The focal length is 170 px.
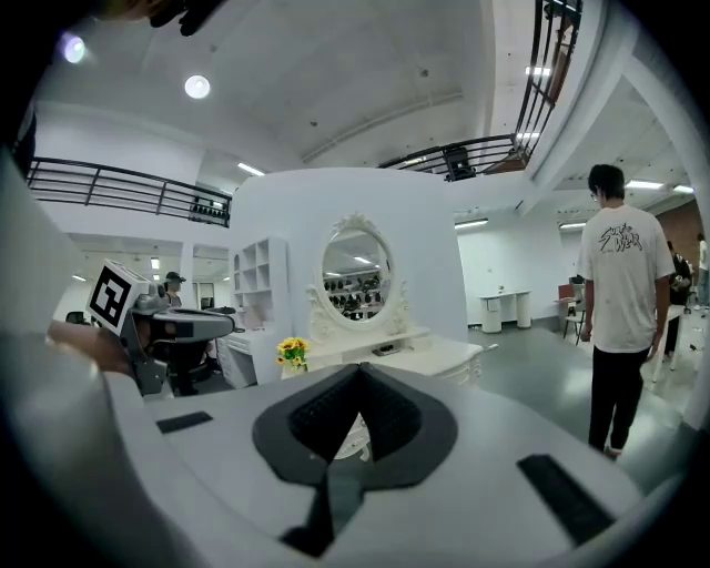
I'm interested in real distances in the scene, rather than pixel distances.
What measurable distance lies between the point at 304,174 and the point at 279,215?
0.669 metres

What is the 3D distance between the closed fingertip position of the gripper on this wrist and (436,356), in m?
0.830

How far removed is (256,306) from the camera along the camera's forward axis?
208.9cm

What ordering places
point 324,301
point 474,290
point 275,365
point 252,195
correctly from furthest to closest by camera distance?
1. point 474,290
2. point 252,195
3. point 275,365
4. point 324,301

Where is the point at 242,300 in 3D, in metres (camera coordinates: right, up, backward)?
(-1.724, -0.263, -2.213)

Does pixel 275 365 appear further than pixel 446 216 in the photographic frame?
Yes

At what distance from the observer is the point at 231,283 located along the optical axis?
2.303 meters

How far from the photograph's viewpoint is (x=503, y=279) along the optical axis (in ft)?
9.768

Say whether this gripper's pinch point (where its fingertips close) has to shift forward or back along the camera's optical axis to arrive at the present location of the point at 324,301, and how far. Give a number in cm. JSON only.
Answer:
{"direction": "forward", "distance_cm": 79.0}

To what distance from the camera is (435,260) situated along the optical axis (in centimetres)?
123.1

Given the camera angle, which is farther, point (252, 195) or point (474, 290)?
point (474, 290)

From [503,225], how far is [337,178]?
367.2 centimetres

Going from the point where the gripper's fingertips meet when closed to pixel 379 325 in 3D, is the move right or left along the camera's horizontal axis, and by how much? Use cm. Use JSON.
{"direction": "right", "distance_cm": 14.1}

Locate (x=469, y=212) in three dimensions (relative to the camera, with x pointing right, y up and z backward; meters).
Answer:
(2.364, 1.483, -3.016)

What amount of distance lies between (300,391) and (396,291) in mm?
1023

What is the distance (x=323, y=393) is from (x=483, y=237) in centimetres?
430.9

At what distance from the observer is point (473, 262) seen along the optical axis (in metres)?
3.292

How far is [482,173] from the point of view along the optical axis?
2.313 m

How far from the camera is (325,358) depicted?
76.4 centimetres

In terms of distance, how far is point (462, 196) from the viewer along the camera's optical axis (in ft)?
8.271

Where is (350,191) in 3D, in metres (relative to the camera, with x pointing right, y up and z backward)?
(-0.081, 0.939, -1.602)

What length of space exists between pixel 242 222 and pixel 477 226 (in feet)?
15.857

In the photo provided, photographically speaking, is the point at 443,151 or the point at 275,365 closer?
the point at 275,365

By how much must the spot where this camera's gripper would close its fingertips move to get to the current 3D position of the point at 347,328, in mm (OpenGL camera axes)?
(-51, -212, -828)

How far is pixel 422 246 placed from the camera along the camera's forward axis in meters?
1.269

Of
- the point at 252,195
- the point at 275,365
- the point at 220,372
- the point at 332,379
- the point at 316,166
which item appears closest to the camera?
the point at 332,379

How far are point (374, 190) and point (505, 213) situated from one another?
3.521 meters
